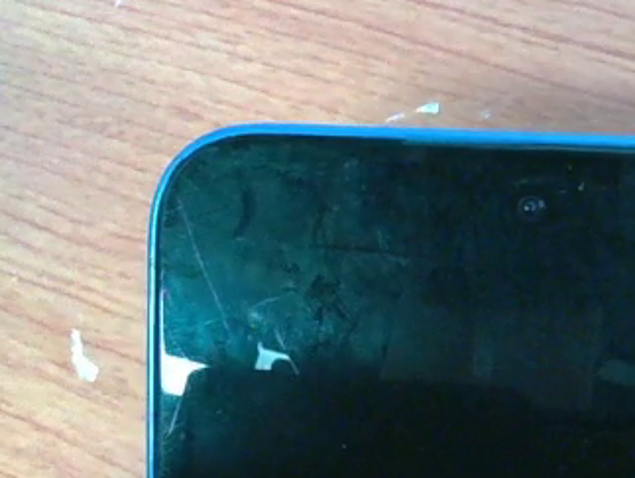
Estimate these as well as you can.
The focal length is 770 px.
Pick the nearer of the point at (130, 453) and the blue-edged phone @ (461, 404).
The blue-edged phone @ (461, 404).
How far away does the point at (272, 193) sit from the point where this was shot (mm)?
89 mm.
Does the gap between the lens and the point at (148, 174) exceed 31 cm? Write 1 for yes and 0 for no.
0
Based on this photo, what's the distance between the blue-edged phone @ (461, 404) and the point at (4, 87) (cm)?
13.7 cm.
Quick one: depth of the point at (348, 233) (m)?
0.087 m.
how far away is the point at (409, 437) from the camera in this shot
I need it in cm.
8.5 cm.
